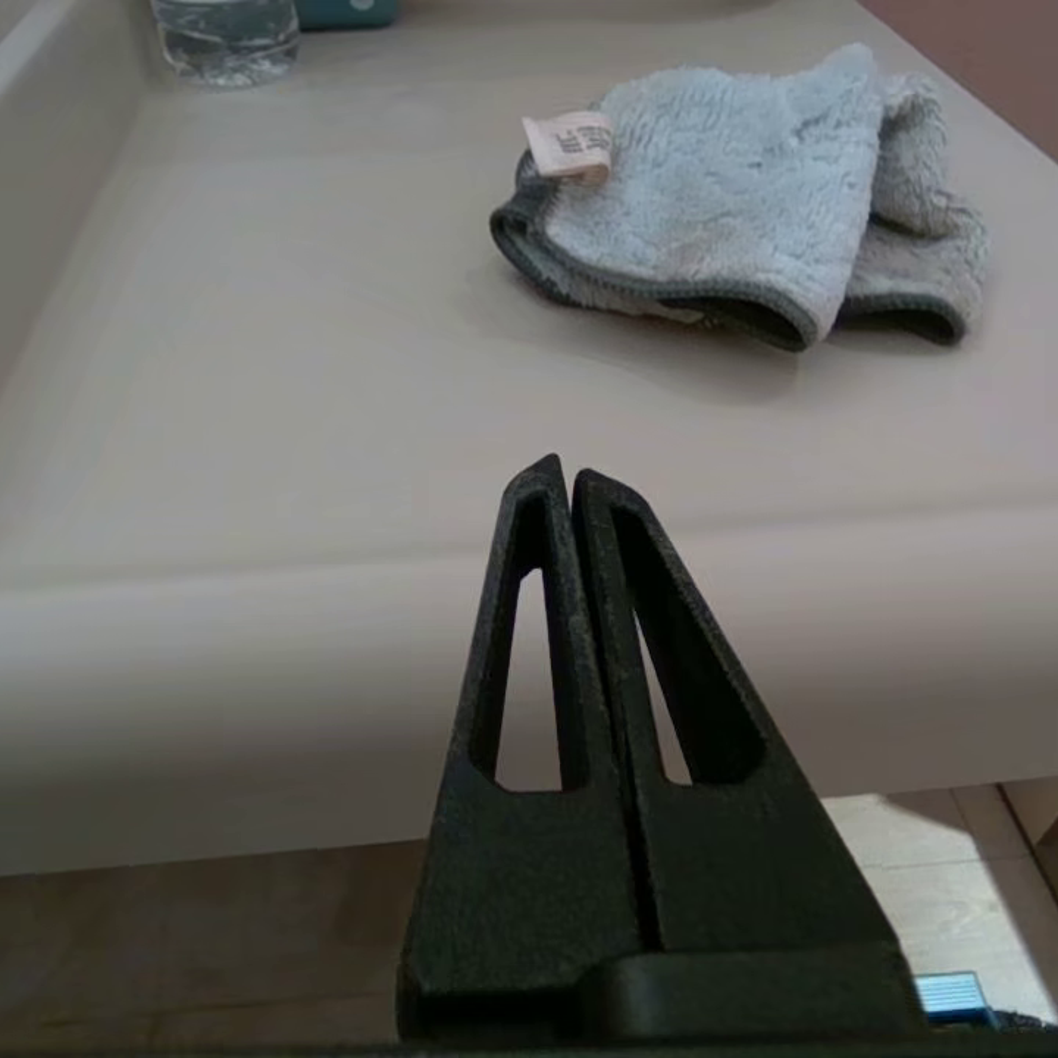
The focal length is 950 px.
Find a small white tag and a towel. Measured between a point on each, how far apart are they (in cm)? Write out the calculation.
Small white tag: pixel (567, 137), depth: about 26.4 cm
Towel: pixel (770, 225), depth: about 25.8 cm
Offset in the image plane: about 6.1 cm
Depth offset = 26.4 - 25.8 = 0.6 cm
Straight-line distance = sqrt(offset in the image plane^2 + depth offset^2) = sqrt(6.1^2 + 0.6^2) = 6.1 cm
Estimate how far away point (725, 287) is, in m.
0.254
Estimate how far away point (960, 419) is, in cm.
25.5
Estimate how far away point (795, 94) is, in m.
0.268
